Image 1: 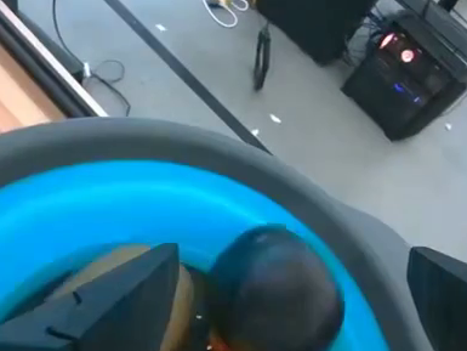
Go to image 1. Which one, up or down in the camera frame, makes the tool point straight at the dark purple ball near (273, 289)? down
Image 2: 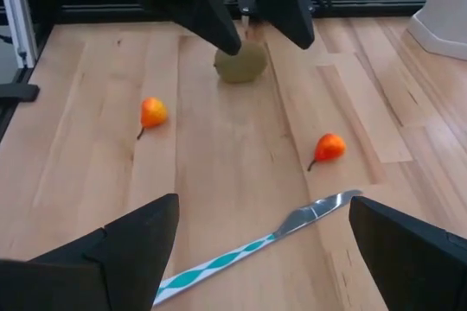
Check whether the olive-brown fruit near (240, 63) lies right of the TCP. no
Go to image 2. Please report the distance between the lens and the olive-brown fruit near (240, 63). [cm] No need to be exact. approximately 36 centimeters
